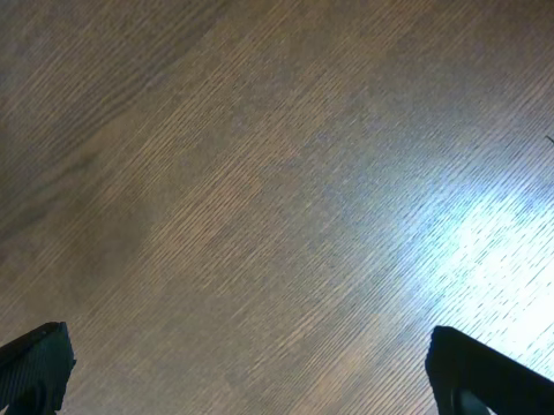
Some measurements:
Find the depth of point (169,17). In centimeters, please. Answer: 25.1 cm
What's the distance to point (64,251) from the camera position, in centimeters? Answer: 25.2 cm
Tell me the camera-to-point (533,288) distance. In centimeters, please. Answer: 26.5 cm
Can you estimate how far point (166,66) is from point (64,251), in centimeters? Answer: 14.9 cm
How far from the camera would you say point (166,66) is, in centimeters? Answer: 25.2 cm
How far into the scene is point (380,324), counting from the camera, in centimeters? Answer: 26.2 cm
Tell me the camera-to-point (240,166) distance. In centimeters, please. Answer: 25.5 cm
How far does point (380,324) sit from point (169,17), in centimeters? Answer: 25.6 cm
